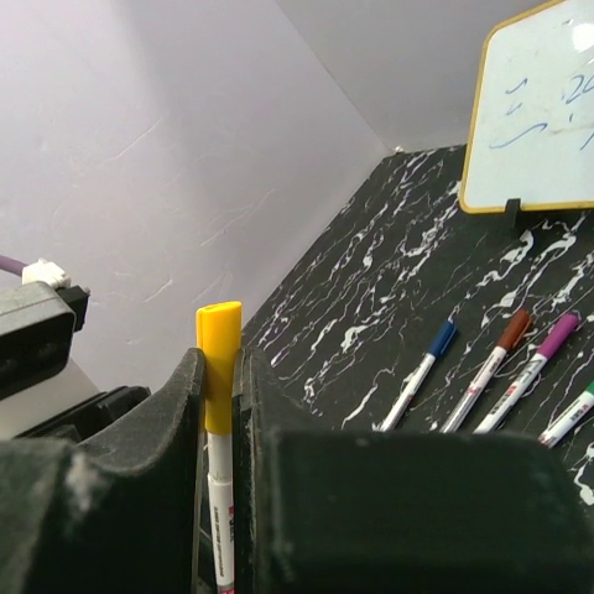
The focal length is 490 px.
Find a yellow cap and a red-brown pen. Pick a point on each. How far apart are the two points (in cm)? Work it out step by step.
Yellow cap: pixel (217, 321), depth ≈ 14.3 cm
Red-brown pen: pixel (519, 324), depth ≈ 42.1 cm
Offset across the image ≈ 24.3 cm
Depth offset = 42.1 - 14.3 = 27.8 cm
Straight-line distance = sqrt(offset across the image^2 + depth offset^2) = sqrt(24.3^2 + 27.8^2) = 36.9 cm
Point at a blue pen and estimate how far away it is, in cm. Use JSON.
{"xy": [447, 331], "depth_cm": 47.5}
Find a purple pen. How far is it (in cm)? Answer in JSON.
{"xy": [563, 328], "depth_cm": 38.7}
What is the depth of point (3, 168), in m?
0.681
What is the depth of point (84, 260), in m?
0.742
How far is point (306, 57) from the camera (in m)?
0.819
